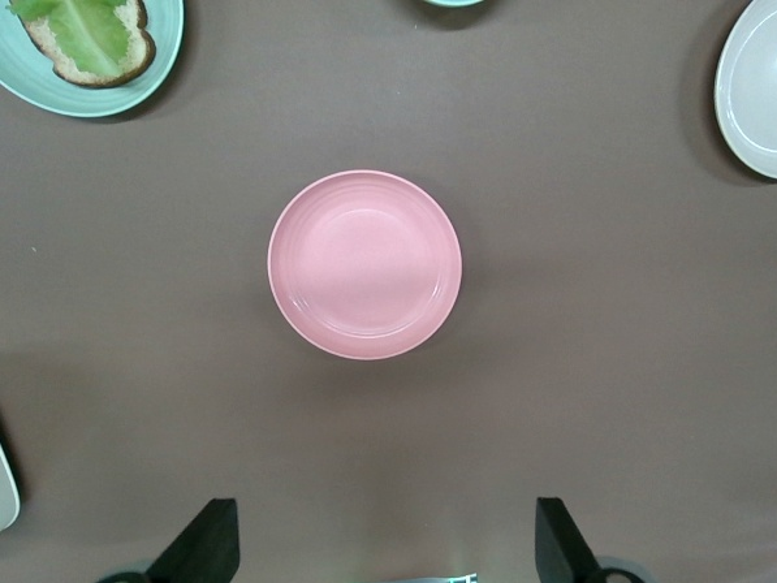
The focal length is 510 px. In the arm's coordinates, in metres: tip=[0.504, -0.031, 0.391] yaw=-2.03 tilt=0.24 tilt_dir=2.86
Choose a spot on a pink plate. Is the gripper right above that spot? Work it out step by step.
Pink plate: at (366, 263)
Where the gripper would land: (393, 258)
Error right in the image ≈ -0.029 m
Error up in the image ≈ -0.005 m
Image right, in the arm's axes = (cos(yaw), sin(yaw)) = (cos(-2.03), sin(-2.03)) = (-0.443, -0.896)
Image up, in the arm's axes = (-sin(yaw), cos(yaw)) = (0.896, -0.443)
Move = error right * image right + error up * image up = -0.029 * (-0.443, -0.896) + (-0.005) * (0.896, -0.443) = (0.008, 0.028) m
Goal = tip + move = (0.504, -0.031) + (0.008, 0.028) = (0.512, -0.003) m
Length of the move = sqrt(0.008^2 + 0.028^2) = 0.029 m
Lined up (within 0.02 m)? 0.029 >= 0.02, so no
